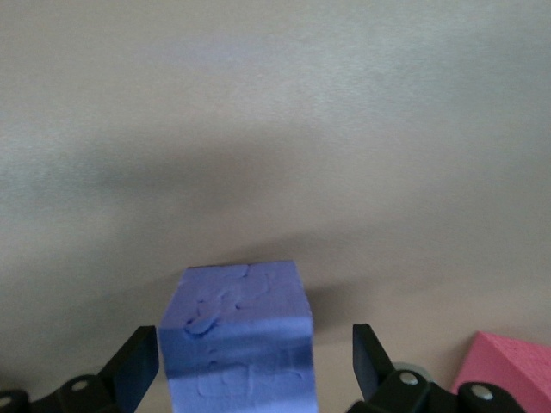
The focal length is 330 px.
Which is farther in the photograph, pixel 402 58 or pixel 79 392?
pixel 402 58

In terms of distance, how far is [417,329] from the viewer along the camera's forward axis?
0.203 meters

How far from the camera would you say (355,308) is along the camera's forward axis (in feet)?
0.647

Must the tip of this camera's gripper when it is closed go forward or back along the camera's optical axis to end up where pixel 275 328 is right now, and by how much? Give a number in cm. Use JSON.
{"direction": "back", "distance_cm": 3.1}

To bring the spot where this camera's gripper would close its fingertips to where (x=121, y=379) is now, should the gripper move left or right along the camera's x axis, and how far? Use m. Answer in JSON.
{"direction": "left", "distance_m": 0.044}

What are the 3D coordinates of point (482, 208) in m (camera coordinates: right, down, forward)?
(0.116, 0.000, 0.187)

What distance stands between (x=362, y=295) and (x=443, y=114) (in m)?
0.109

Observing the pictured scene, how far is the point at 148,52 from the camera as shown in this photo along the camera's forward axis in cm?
15.8

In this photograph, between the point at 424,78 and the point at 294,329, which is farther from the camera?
the point at 424,78

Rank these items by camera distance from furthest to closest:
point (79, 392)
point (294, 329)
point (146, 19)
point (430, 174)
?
1. point (430, 174)
2. point (146, 19)
3. point (294, 329)
4. point (79, 392)

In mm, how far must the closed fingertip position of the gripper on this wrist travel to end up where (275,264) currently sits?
36

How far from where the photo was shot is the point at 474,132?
0.577ft

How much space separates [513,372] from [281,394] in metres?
0.135

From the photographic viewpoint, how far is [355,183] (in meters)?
0.179

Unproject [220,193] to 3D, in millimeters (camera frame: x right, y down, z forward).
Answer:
(-30, -8, 176)

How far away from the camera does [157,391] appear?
8.02 inches

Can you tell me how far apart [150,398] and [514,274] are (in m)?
0.235

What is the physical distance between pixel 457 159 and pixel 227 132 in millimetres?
123

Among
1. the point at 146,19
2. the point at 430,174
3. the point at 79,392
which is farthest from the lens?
the point at 430,174

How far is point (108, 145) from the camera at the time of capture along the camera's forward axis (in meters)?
0.167

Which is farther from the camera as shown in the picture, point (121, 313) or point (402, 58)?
point (121, 313)

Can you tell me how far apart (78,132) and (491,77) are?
0.692 ft

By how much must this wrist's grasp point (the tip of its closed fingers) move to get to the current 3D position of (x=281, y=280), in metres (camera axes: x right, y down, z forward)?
(0.013, -0.023, 0.002)

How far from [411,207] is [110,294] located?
0.573 ft

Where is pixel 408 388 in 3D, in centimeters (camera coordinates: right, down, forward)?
(3.9, 5.4, 9.9)

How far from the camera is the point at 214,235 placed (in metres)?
0.182

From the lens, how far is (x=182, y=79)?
0.161 m
